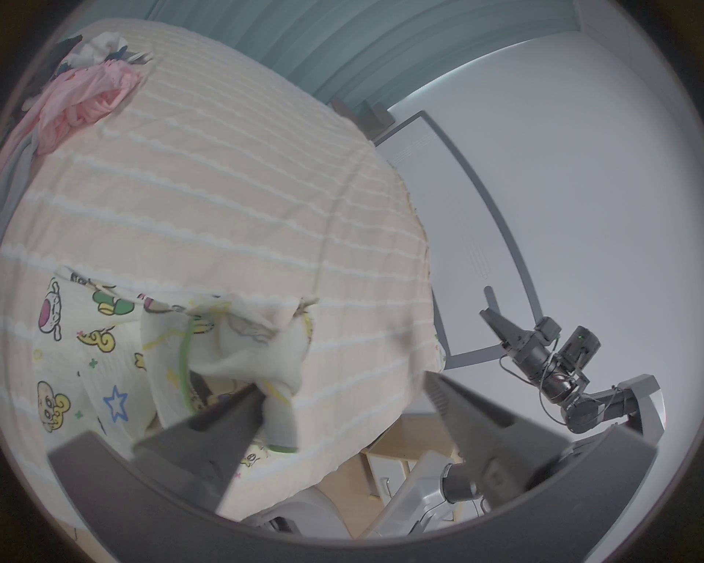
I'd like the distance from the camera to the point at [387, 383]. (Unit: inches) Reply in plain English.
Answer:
Along the camera's viewing axis, the point at [387, 383] is 15.8 in out.
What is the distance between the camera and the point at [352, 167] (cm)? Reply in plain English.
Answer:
The camera is separated from the point at [352, 167] by 62.6 cm.
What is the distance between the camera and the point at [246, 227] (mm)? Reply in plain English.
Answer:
The range from the camera to the point at [246, 227] is 280 mm.
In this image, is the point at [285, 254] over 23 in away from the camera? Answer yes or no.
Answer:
no
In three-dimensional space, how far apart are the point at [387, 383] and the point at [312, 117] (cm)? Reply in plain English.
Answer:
Measured point to point, the point at [387, 383] and the point at [312, 117] are 99.7 cm apart.
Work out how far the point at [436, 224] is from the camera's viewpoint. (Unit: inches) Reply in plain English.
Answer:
From the lens, the point at [436, 224] is about 34.5 in away.
